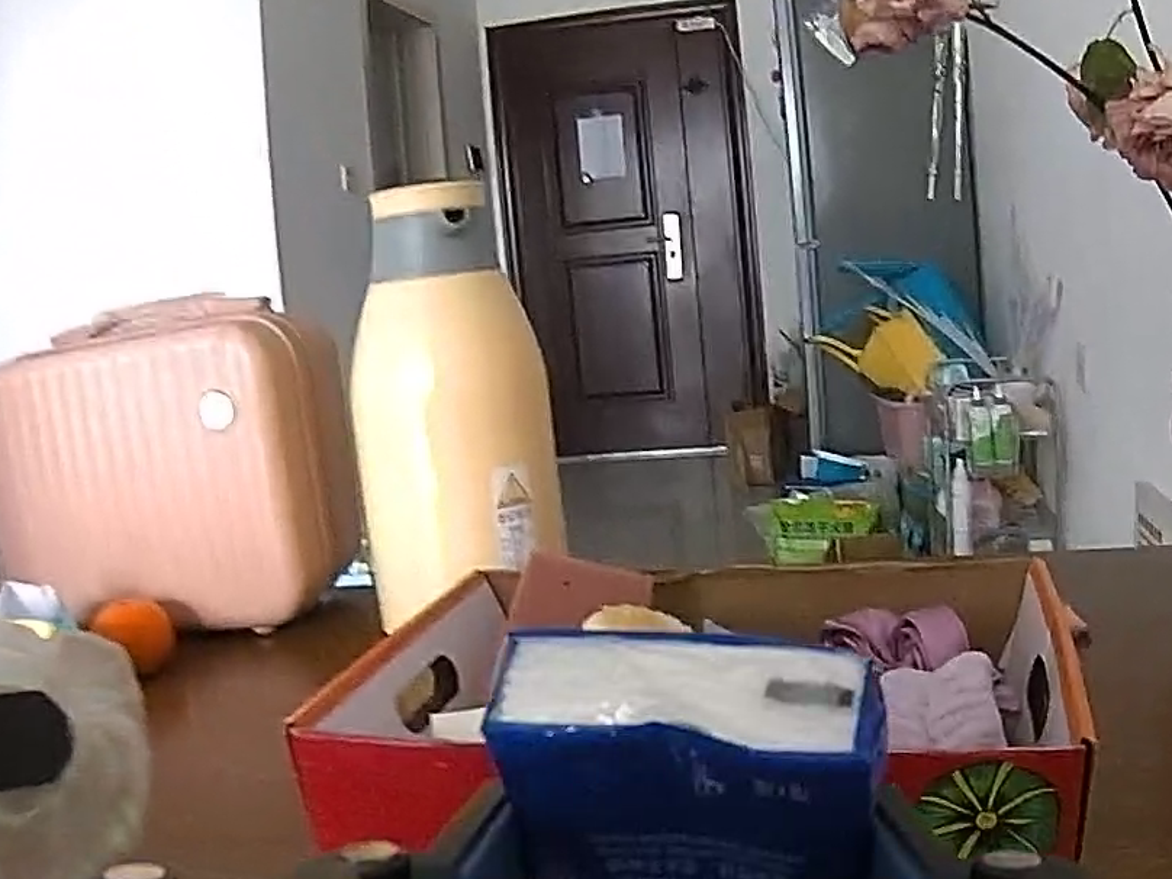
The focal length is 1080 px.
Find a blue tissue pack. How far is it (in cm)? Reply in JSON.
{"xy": [698, 836], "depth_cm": 12.3}
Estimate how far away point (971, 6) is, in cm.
53.2
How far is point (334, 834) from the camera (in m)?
0.439
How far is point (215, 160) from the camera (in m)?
2.686
